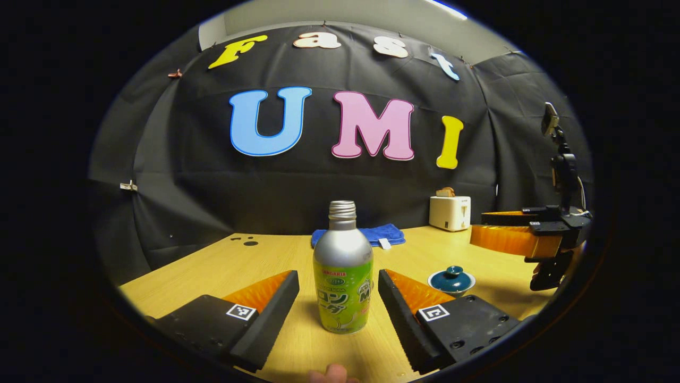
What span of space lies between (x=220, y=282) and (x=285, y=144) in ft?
1.71

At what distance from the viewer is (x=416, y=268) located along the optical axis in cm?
34.3

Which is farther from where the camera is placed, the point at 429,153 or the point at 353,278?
the point at 429,153

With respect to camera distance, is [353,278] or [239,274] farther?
[239,274]

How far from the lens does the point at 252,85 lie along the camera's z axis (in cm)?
47.7

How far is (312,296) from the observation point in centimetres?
24.5

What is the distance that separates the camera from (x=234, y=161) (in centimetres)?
53.0

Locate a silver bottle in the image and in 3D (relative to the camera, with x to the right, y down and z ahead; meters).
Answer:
(342, 271), at (-0.001, 0.078, 0.140)

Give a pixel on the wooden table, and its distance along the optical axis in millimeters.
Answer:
[212,271], 261 millimeters

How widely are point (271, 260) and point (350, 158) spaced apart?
48.2cm

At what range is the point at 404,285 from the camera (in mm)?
108

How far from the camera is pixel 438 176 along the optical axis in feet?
2.54

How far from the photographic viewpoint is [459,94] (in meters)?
0.71

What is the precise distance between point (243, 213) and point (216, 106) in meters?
0.52

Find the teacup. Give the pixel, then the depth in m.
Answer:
(451, 280), 0.182 m

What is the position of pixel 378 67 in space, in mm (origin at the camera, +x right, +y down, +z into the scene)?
(166, -692, 589)

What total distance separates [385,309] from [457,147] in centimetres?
95.2

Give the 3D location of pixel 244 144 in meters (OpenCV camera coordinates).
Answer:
(-0.360, -0.204, 0.523)

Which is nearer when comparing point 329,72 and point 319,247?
point 319,247

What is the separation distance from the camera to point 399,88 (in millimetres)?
636
